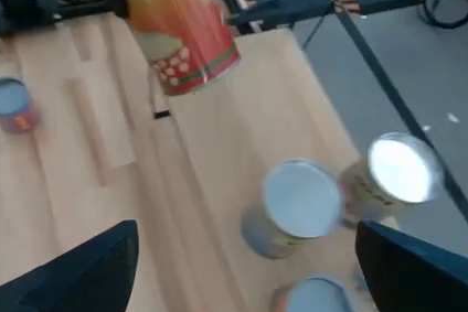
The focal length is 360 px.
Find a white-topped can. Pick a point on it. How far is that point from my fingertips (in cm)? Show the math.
Where the fingertips would meet: at (254, 234), depth ~ 10.9 cm
White-topped can: at (392, 181), depth ~ 31.3 cm
Forward = object depth - fingertip depth = 31.3 - 10.9 = 20.4 cm
Right of the fingertips ~ 14.1 cm
Down from the fingertips ~ -1.1 cm
Straight-line distance = sqrt(forward**2 + right**2 + down**2) = sqrt(20.4**2 + 14.1**2 + (-1.1)**2) = 24.8 cm
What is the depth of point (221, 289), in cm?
49.2
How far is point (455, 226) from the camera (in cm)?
148.8
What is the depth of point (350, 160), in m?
0.43
